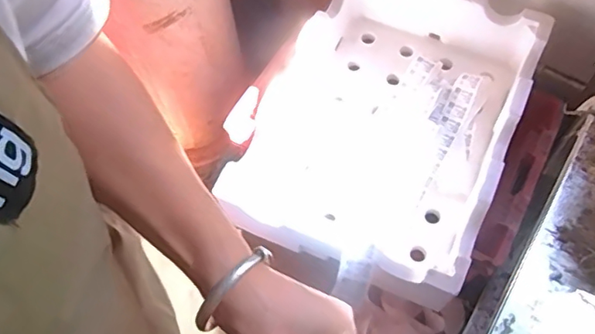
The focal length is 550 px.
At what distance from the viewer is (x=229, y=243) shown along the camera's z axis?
34.9 cm

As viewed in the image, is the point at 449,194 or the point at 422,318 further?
the point at 422,318

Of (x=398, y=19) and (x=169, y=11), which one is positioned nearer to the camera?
(x=169, y=11)

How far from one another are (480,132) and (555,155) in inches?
5.92

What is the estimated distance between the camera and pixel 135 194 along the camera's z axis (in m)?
0.35

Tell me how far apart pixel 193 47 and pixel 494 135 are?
25.66 inches

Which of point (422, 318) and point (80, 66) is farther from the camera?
point (422, 318)

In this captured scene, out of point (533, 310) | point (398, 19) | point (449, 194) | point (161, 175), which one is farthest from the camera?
point (398, 19)

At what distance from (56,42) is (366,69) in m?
0.93

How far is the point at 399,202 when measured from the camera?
3.469 feet

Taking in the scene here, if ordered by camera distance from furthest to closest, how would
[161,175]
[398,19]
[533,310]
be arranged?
[398,19], [533,310], [161,175]

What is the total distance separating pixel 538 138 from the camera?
112.2cm

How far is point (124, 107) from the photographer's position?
358mm

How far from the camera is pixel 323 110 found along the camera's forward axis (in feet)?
3.95

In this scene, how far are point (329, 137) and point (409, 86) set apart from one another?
0.675 ft

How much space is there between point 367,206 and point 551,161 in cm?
35.7

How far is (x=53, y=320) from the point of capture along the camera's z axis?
0.26 meters

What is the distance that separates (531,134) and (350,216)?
43.4 cm

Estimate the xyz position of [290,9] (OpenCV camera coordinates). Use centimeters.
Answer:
(-1.9, -45.1, 156.5)

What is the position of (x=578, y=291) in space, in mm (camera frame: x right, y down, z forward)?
(247, 109, 465)

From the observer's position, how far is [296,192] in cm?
109.3

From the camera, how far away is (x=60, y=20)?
335 millimetres

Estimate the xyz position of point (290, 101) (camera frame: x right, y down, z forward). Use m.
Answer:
(-0.015, -0.148, 1.235)
